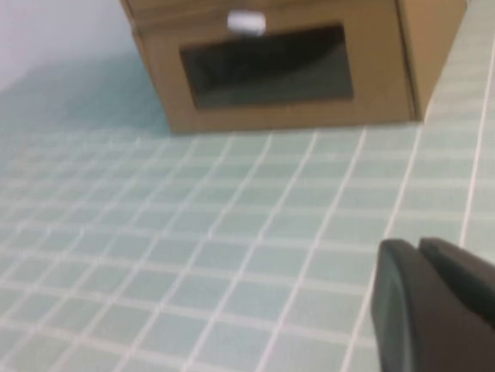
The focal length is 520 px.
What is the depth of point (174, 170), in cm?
56.4
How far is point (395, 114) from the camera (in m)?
0.48
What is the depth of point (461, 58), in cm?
56.4
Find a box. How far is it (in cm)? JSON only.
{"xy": [346, 56], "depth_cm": 46.4}
